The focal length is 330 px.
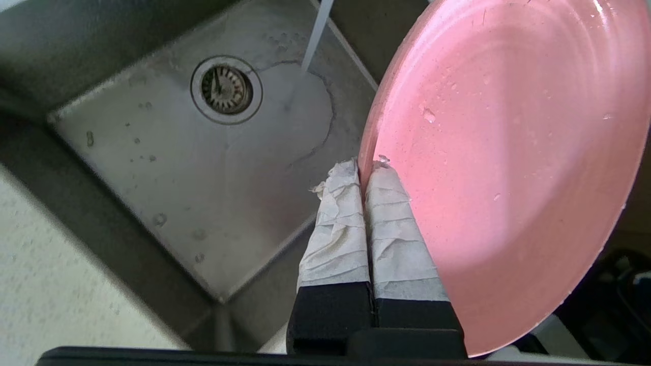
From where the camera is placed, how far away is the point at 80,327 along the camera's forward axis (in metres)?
0.291

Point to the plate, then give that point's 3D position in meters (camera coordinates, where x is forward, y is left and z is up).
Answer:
[508,152], at (0.189, -0.105, 0.020)

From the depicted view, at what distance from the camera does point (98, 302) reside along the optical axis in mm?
297

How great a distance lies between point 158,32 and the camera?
0.495 m

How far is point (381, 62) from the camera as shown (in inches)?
22.88

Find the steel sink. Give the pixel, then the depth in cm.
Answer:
[177, 167], 53.3 cm

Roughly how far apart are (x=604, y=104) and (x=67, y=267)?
0.424m

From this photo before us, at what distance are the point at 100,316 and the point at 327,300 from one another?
0.313 meters

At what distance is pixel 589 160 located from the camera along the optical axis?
0.659ft

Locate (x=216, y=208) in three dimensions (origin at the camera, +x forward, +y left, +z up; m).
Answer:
(0.546, 0.180, -0.035)

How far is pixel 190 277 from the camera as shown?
1.699ft

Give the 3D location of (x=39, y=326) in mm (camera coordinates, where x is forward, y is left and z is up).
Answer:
(281, 246, -120)

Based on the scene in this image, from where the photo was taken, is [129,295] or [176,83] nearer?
[129,295]

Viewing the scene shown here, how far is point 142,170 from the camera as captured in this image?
1.695 ft

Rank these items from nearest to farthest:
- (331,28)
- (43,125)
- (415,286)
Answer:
(415,286) → (43,125) → (331,28)

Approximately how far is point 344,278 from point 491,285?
0.501 feet

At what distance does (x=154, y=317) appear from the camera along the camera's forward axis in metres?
0.313

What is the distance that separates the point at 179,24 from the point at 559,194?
0.549m

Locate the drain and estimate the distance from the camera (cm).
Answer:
[227,90], 56.7 cm

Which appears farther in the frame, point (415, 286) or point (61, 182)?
point (61, 182)
